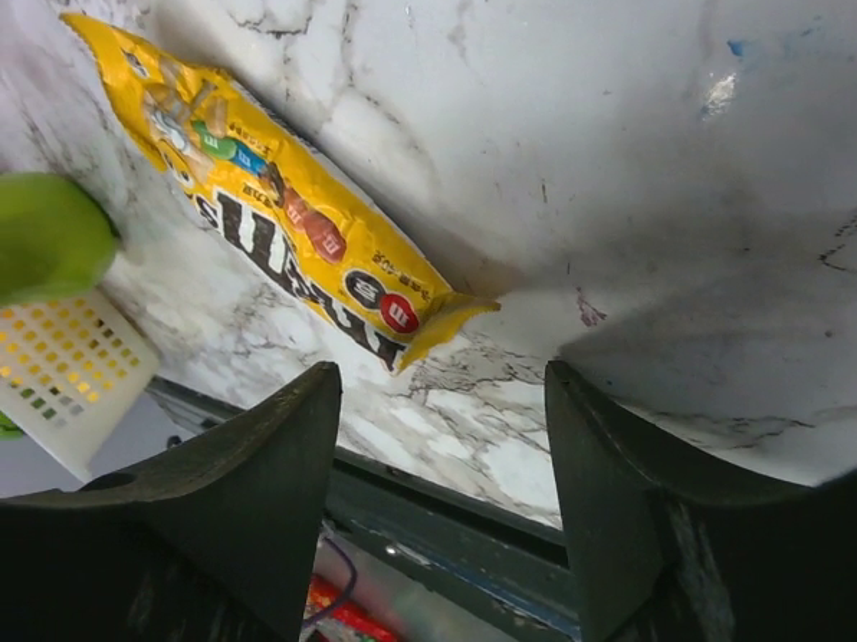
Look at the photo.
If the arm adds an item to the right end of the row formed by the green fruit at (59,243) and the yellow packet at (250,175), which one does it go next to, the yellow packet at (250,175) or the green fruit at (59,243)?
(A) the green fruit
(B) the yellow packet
B

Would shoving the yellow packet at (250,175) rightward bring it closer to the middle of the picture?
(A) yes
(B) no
A

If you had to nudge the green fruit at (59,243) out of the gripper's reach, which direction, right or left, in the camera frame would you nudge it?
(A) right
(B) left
B

